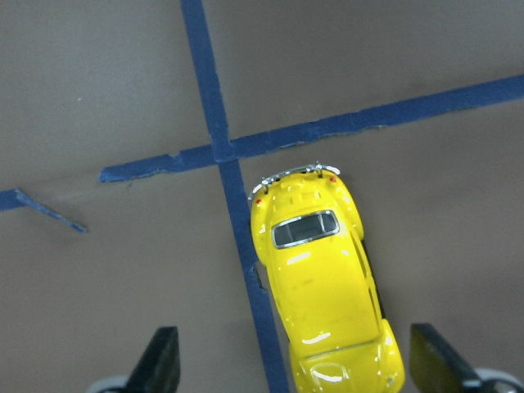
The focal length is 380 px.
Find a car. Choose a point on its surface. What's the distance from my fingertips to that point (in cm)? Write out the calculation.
Where the fingertips would meet: at (291, 333), depth ≈ 16.0 cm
Car: at (306, 224), depth ≈ 15.3 cm
Ahead = object depth - fingertip depth = 15.3 - 16.0 = -0.7 cm
Right of the fingertips ≈ 0.5 cm
Down from the fingertips ≈ -4.6 cm
Straight-line distance = √(ahead² + right² + down²) = √((-0.7)² + 0.5² + (-4.6)²) = 4.7 cm
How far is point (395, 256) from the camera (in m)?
0.180
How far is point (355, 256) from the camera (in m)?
0.151
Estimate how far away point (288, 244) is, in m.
0.152
